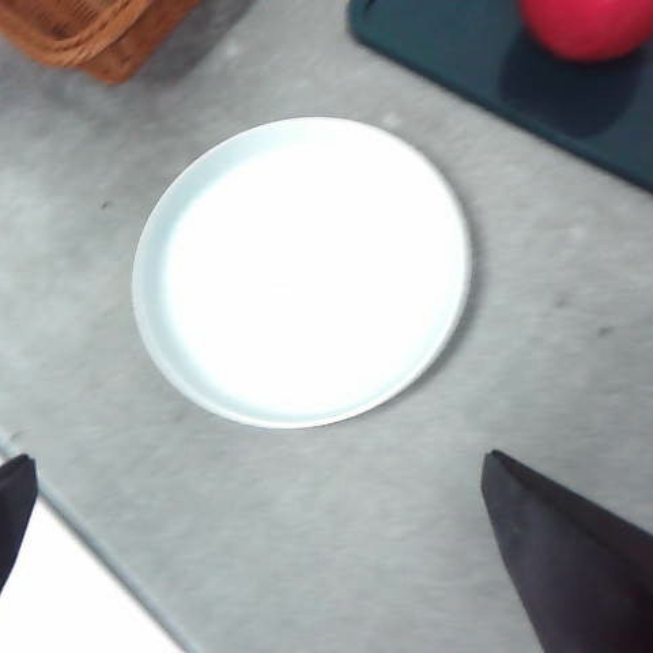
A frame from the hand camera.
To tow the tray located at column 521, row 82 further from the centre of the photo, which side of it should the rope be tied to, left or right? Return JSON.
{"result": "right"}
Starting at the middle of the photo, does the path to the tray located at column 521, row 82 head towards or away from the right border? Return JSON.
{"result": "towards"}
